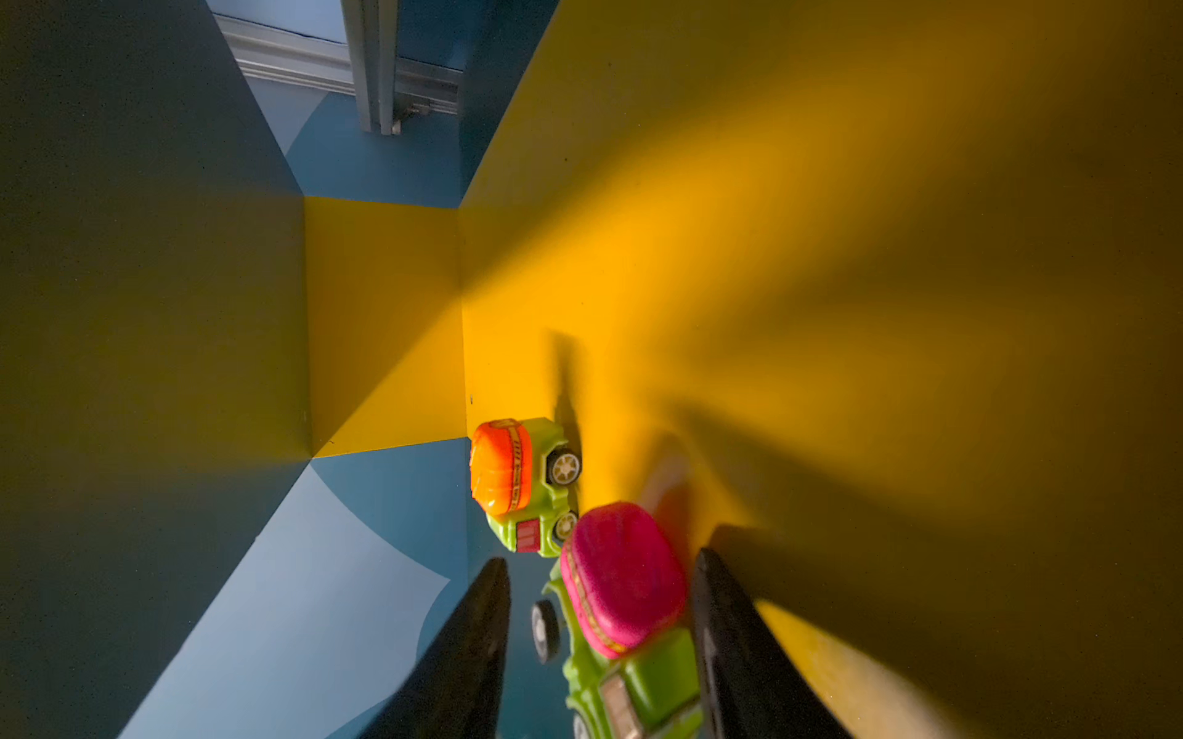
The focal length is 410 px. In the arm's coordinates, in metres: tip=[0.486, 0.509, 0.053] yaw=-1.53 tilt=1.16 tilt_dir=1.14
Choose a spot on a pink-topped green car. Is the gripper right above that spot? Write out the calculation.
Pink-topped green car: at (623, 577)
Going straight down, the gripper lands at: (599, 582)
Gap right in the image ~ 0.003 m
Gap up in the image ~ 0.001 m
Image right, in the arm's axes = (cos(yaw), sin(yaw)) = (cos(-1.53), sin(-1.53)) = (0.041, -0.999)
Image up, in the arm's axes = (-sin(yaw), cos(yaw)) = (0.999, 0.041)
Move = gap right * image right + gap up * image up = 0.003 * (0.041, -0.999) + 0.001 * (0.999, 0.041) = (0.001, -0.003) m
New position = tip + move = (0.486, 0.509) + (0.001, -0.003) = (0.487, 0.506) m
Distance to move = sqrt(0.001**2 + (-0.003)**2) = 0.003 m
Lined up (within 0.02 m)? 0.003 < 0.02, so yes
